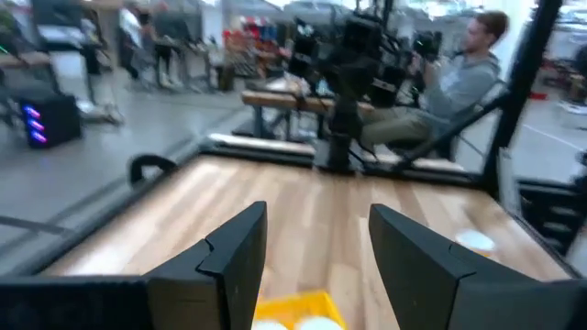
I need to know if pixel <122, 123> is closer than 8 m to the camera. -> Yes
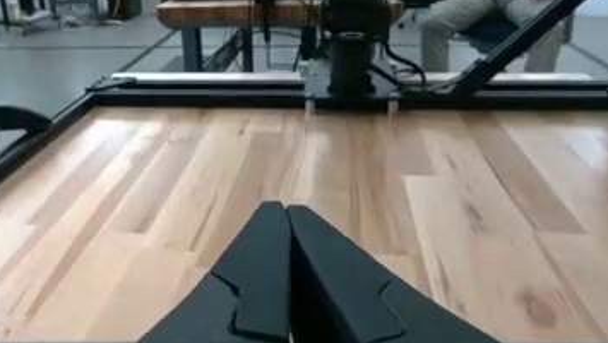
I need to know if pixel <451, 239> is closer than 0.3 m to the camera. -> No
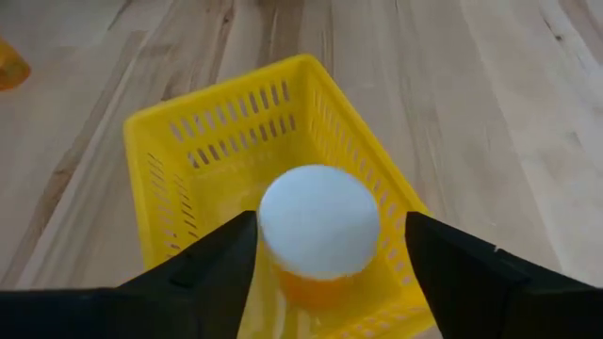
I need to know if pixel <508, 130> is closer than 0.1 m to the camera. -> No
